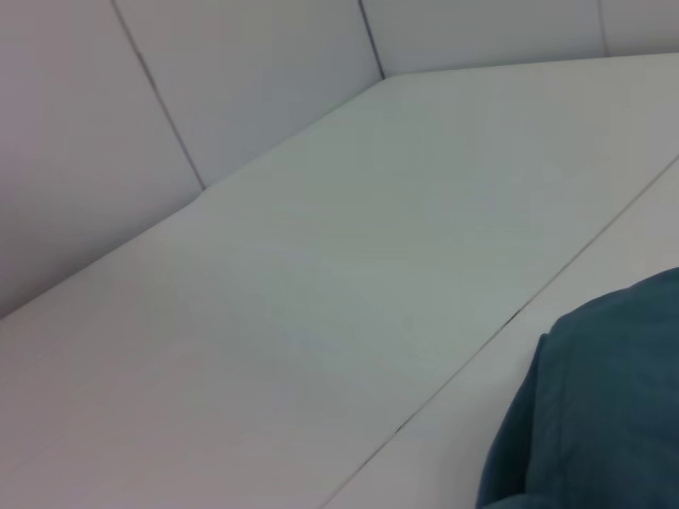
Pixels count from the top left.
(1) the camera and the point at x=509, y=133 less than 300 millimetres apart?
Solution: No.
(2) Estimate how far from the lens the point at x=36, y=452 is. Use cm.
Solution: 51.1 centimetres.
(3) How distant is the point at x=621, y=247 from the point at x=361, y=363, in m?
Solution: 0.203 metres.
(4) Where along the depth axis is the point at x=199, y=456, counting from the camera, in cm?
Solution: 43.4 centimetres.
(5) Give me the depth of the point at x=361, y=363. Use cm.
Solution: 45.7 centimetres.
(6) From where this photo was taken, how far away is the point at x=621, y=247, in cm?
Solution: 46.5 centimetres.
